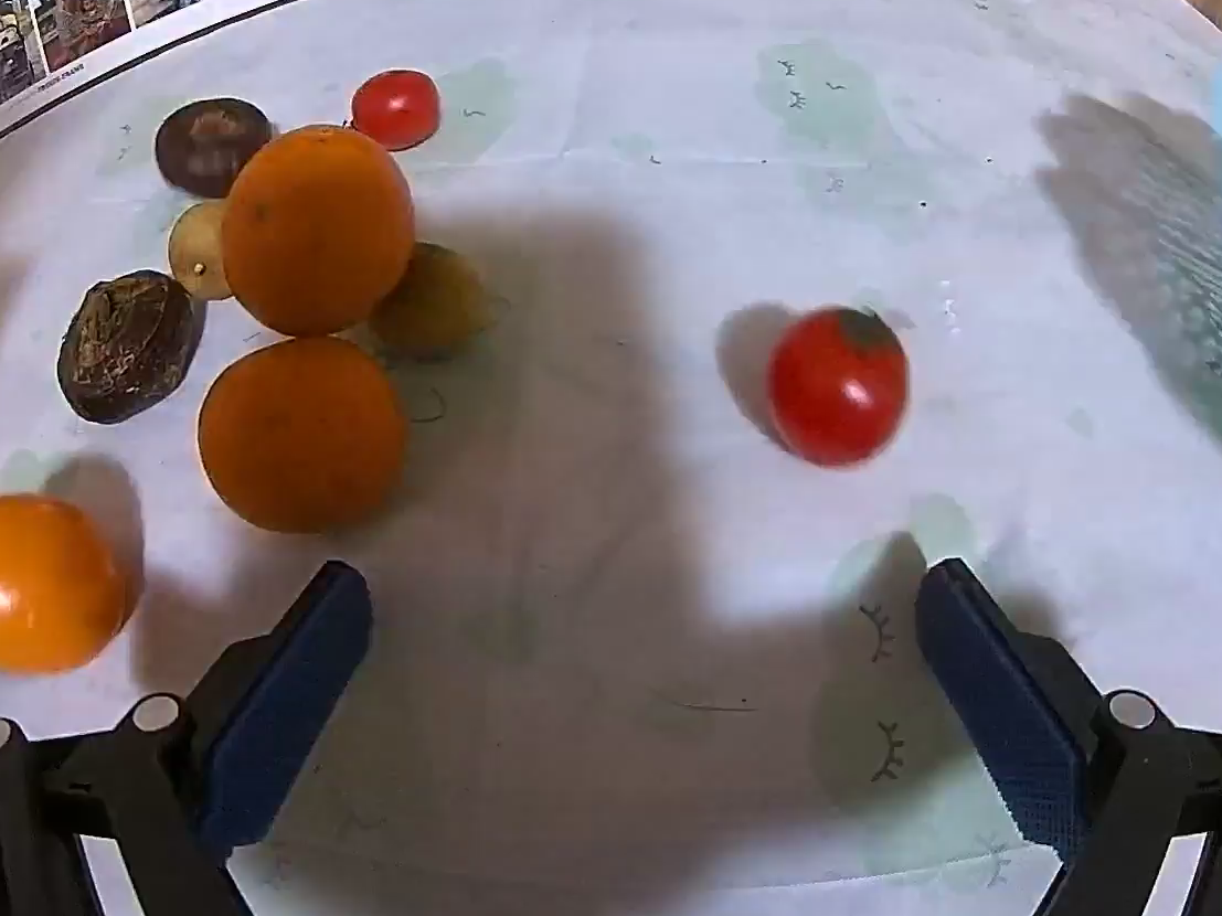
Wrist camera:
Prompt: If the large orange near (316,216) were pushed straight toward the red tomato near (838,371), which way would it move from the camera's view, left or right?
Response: right

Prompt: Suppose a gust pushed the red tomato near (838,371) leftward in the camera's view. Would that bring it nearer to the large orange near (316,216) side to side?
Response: yes

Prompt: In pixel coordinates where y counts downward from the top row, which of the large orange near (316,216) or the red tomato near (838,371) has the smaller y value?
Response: the large orange

